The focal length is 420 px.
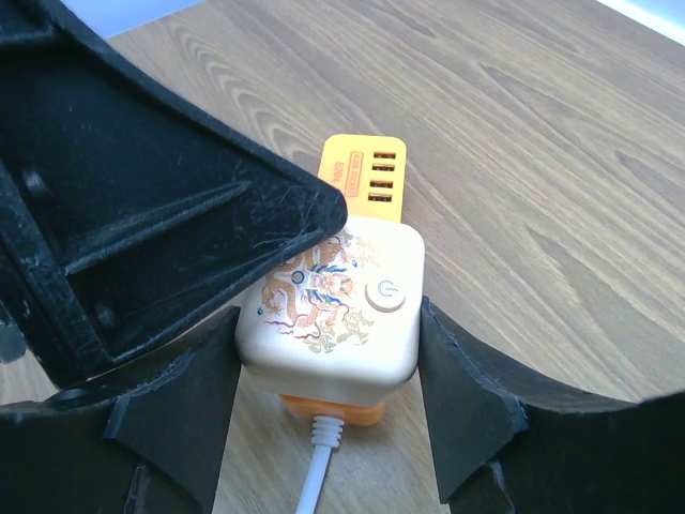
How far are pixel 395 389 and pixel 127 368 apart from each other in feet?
0.248

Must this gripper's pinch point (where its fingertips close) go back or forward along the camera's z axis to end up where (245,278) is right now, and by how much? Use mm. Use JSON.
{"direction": "back", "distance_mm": 37}

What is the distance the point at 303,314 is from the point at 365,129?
0.205 m

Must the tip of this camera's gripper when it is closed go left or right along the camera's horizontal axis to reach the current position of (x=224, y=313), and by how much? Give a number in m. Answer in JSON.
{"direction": "left", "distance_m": 0.033}

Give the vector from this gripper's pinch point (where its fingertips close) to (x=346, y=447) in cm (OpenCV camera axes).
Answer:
(0.6, 6.8, 4.8)

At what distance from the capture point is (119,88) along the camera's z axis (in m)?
0.085

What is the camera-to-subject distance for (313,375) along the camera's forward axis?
5.00 inches

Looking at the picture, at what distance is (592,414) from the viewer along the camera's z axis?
4.3cm

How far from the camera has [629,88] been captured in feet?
1.024

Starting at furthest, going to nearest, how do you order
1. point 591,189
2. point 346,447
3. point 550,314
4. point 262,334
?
point 591,189 > point 550,314 > point 346,447 > point 262,334

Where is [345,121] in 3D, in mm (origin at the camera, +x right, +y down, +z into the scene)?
(0, -100, 305)

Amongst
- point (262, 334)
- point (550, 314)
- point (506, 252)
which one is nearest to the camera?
point (262, 334)

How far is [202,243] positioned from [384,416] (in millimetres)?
138

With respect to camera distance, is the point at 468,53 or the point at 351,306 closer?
the point at 351,306

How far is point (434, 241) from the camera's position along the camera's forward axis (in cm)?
25.1

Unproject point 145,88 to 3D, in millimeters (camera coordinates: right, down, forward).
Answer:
(-40, -35, 85)

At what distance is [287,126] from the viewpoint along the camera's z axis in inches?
12.00

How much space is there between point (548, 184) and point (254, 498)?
245mm

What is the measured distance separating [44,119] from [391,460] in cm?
18.3

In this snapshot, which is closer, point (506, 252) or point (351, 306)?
point (351, 306)

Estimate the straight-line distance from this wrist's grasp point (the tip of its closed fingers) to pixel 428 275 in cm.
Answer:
10.6

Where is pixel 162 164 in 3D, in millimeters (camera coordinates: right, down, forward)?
(-41, -22, 95)

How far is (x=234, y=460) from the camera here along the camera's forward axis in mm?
196

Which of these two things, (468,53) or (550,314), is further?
(468,53)

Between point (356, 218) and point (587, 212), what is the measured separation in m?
0.183

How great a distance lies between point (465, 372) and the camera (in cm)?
8.8

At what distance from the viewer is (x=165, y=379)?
0.085 metres
